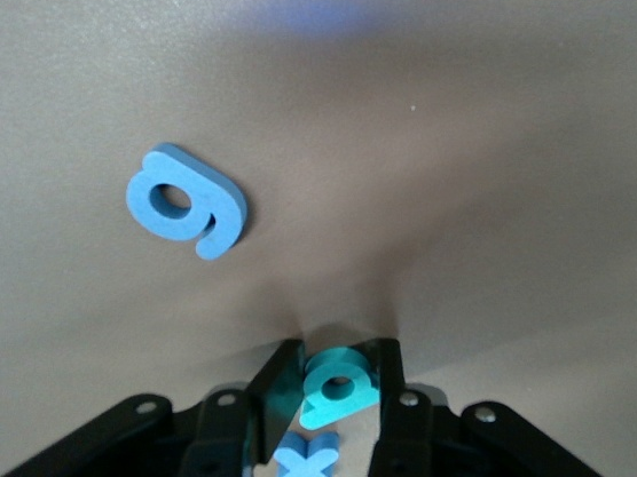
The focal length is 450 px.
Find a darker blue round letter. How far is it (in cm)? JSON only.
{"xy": [185, 208], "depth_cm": 13.1}
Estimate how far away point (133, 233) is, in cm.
13.6
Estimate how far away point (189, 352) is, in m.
0.154
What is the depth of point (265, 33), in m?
0.117
